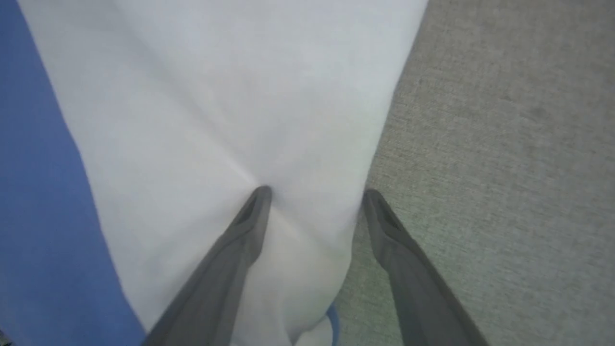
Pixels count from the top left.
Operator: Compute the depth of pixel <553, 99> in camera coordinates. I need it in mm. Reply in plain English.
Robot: The camera sees pixel <553, 99> at a depth of 96 millimeters.
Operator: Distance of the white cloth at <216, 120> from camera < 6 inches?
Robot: Yes.
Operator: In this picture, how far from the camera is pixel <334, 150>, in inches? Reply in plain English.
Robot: Pixel <334, 150> is at a depth of 3.9 inches.
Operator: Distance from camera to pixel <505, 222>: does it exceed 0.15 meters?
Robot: No.
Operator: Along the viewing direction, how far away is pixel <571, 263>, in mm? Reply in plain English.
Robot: Relative to the camera, pixel <571, 263> sits at a depth of 91 millimeters.
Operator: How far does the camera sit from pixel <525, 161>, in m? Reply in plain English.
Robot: Looking through the camera, pixel <525, 161> is about 0.095 meters away.
